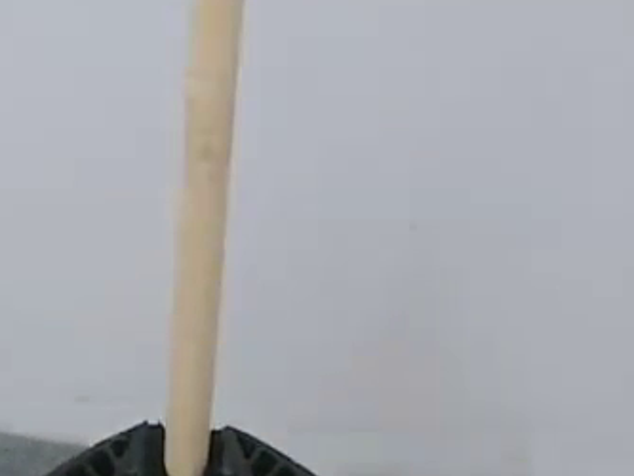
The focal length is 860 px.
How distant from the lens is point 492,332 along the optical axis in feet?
1.389

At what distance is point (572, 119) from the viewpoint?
1.226 feet

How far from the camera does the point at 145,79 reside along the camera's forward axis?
14.09 inches

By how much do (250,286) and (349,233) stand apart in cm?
5.4

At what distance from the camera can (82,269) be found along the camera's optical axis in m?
0.401

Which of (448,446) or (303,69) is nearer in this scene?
(303,69)

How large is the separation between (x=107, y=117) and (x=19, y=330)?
126mm

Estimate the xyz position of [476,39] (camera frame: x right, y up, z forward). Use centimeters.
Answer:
(6.4, 8.0, 35.7)

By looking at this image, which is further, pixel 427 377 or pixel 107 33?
pixel 427 377

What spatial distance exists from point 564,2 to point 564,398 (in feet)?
0.649

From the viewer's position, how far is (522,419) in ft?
1.472

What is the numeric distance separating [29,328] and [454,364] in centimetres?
21.3

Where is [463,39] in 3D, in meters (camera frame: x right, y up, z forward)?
(0.058, 0.080, 0.356)

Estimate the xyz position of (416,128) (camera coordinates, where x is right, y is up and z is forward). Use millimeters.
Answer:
(42, 46, 374)

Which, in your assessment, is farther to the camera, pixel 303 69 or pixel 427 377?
pixel 427 377

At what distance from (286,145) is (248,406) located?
0.148 m

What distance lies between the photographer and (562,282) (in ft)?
1.347

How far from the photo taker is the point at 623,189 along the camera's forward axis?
0.389 meters

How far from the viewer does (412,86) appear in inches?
14.36

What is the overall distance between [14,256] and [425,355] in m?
0.206

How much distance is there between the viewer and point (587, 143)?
37.9cm
